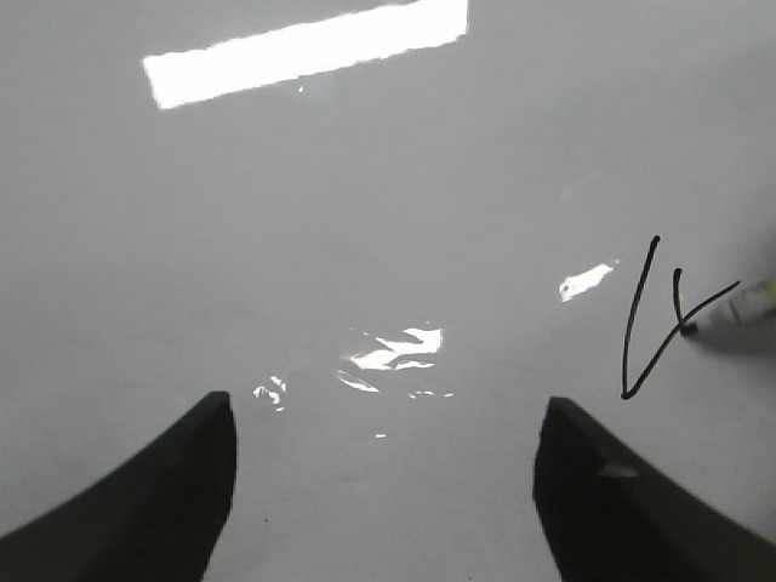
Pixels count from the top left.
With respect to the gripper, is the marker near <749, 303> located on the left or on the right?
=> right
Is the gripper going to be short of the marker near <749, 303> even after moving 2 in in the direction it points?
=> yes
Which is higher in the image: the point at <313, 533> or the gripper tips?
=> the gripper tips
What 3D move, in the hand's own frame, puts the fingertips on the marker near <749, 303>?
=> 6.0 in right; 1.2 in down; 5.1 in forward
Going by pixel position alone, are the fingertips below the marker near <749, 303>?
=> yes
